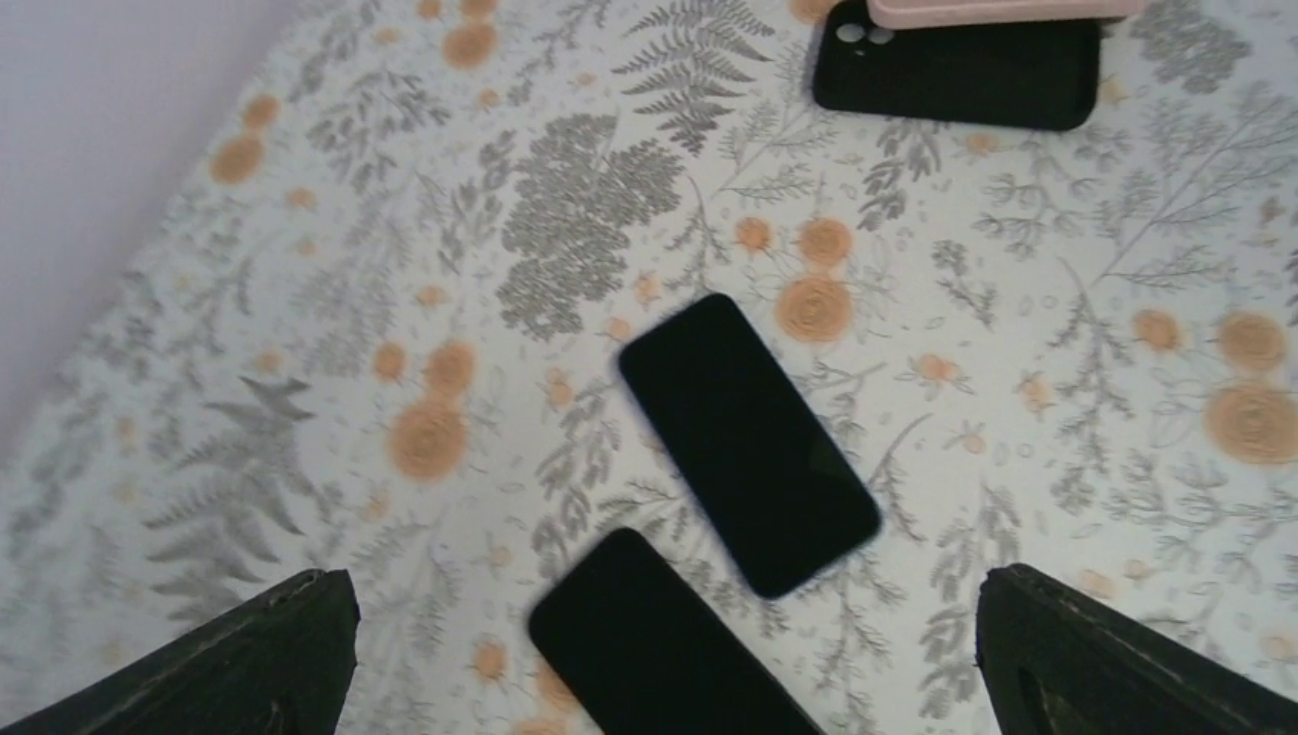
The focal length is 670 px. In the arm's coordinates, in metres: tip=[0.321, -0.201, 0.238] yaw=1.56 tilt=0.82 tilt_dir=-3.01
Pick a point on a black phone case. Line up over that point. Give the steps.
Black phone case: at (1007, 72)
Where the gripper would land: (741, 616)
Error right in the picture ≈ 0.168 m
Error up in the picture ≈ 0.286 m
Picture right, in the arm's axes = (cos(yaw), sin(yaw)) = (cos(1.56), sin(1.56)) = (0.011, 1.000)
Picture up, in the arm's axes = (-sin(yaw), cos(yaw)) = (-1.000, 0.011)
Move = error right × picture right + error up × picture up = 0.168 × (0.011, 1.000) + 0.286 × (-1.000, 0.011) = (-0.284, 0.171) m
New position = tip + move = (0.321, -0.201) + (-0.284, 0.171) = (0.037, -0.030) m
Length of the move = √((-0.284)² + 0.171²) = 0.332 m
Lined up before the move (within 0.02 m)? 0.332 ≥ 0.02, so no
